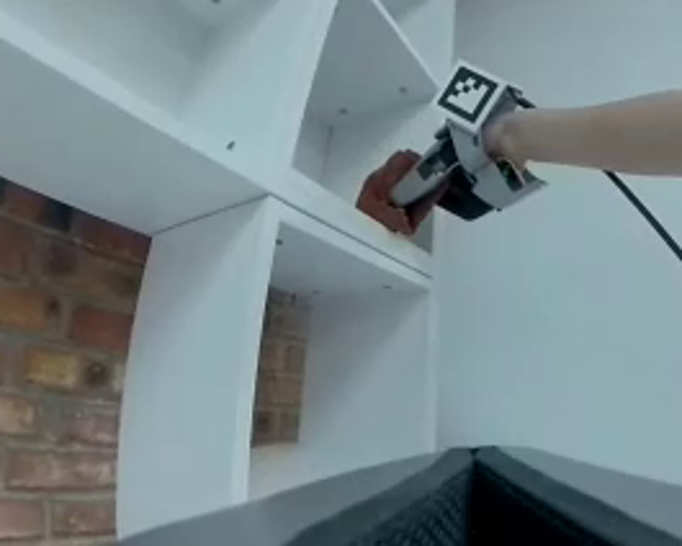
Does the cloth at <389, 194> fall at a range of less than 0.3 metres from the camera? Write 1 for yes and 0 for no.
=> 0
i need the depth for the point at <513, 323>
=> The point at <513, 323> sits about 759 millimetres away.
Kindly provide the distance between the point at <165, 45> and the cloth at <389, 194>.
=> About 376 millimetres apart.
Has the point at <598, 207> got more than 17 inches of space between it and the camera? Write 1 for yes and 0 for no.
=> 1
